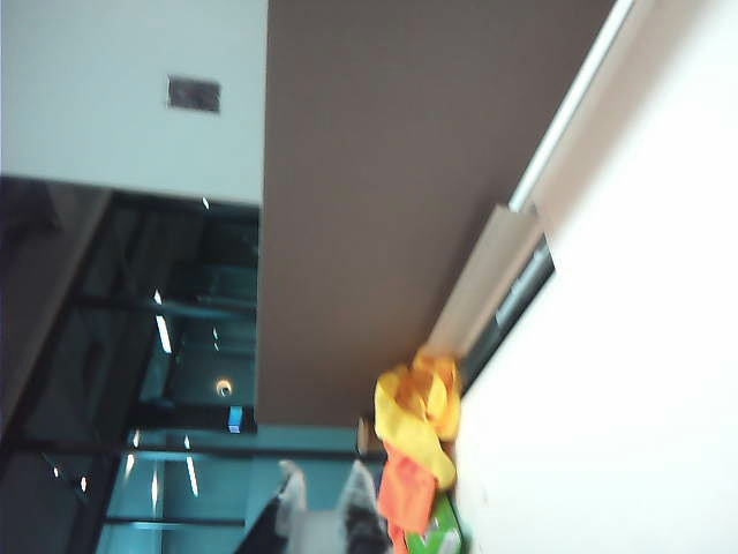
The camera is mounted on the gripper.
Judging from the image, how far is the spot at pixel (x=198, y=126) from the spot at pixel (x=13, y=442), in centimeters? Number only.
228.9
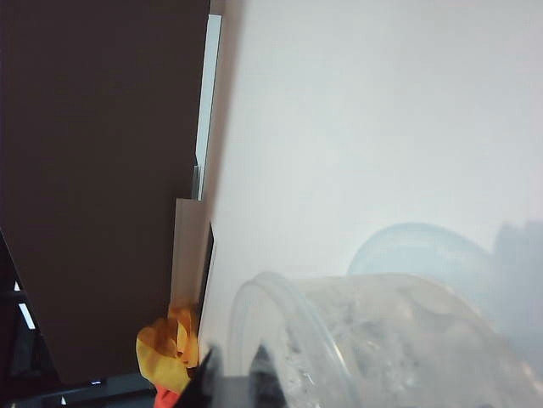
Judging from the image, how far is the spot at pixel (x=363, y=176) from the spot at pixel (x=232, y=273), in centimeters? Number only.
36.0
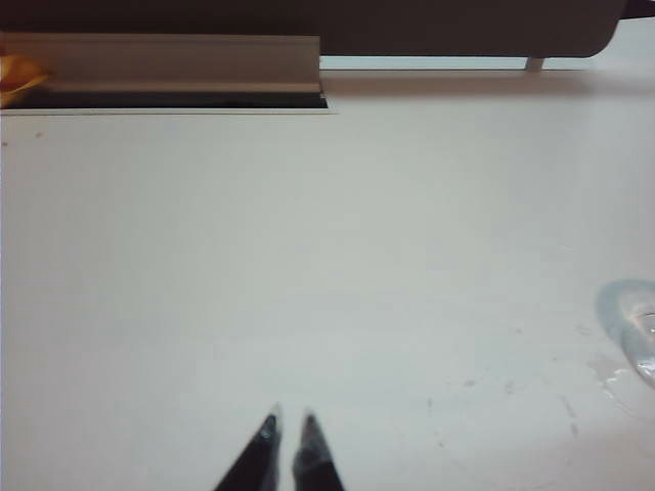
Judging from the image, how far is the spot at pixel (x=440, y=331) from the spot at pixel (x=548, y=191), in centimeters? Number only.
20.4
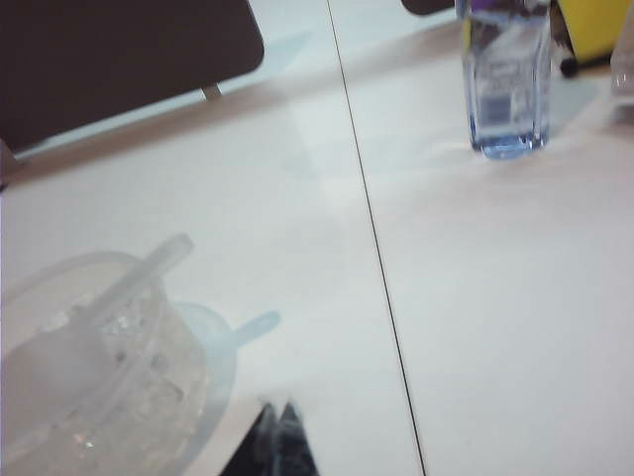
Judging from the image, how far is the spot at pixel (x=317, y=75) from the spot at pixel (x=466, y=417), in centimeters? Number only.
52.4
